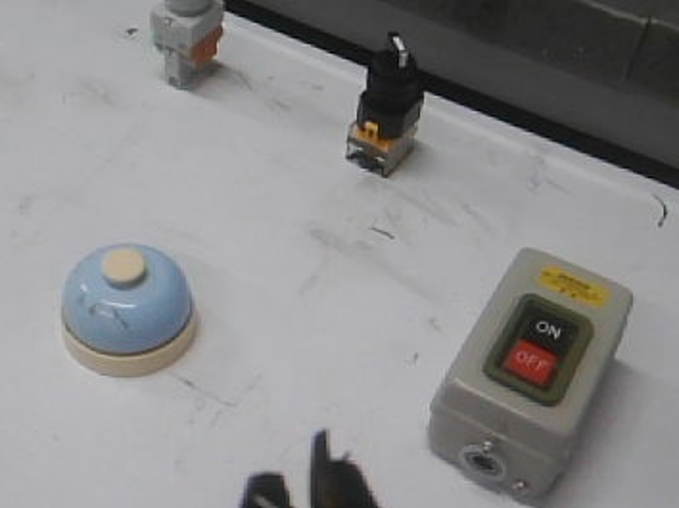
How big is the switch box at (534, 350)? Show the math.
True size ≈ 10.7 cm
Endpoints: (479, 481), (571, 264)
Size in the image = √((571 − 479)² + (481 − 264)²) = 236 px
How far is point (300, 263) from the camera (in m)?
0.489
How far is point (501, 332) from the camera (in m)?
0.394
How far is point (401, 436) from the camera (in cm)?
42.0
